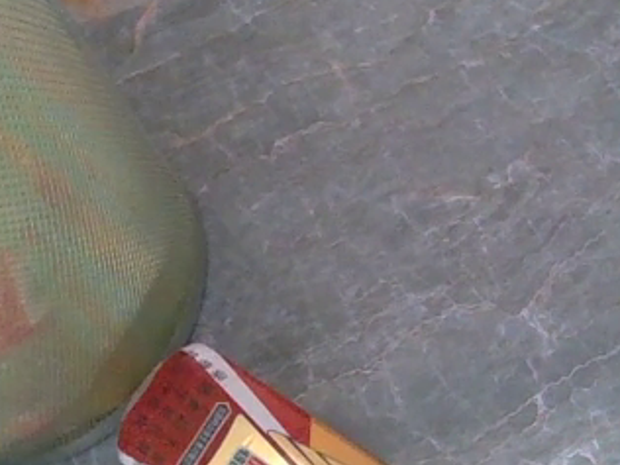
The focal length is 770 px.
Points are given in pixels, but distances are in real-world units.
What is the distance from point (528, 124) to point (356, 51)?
12.2cm

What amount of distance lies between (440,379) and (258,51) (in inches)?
9.95

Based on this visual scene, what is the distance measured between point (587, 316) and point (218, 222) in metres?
0.214

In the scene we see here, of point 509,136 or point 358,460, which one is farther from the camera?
point 509,136

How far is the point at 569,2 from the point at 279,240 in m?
0.224

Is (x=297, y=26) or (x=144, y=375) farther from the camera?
(x=297, y=26)

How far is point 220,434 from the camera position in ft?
1.066

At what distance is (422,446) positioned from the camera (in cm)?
36.4

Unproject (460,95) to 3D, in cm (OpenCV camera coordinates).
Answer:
(8.8, -8.0, 45.2)

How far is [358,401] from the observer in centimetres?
38.3

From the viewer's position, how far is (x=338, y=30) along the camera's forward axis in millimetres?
500

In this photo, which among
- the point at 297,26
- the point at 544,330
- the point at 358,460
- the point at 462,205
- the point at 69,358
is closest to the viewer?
the point at 358,460

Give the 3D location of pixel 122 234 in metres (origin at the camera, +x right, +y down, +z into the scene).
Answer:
(-0.084, 0.001, 0.347)

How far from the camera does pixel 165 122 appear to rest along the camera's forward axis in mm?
504

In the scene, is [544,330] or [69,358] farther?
[544,330]

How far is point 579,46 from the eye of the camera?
0.445 m

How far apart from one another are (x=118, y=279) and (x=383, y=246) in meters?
0.146

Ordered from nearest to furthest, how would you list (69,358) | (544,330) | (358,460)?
(358,460)
(69,358)
(544,330)

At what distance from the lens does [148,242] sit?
370 mm

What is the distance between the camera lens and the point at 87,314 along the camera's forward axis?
0.335 m

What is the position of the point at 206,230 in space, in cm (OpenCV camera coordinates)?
(-6.0, -0.1, 45.7)

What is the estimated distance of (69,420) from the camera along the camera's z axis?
14.62 inches

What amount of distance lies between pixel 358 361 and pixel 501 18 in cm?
23.0
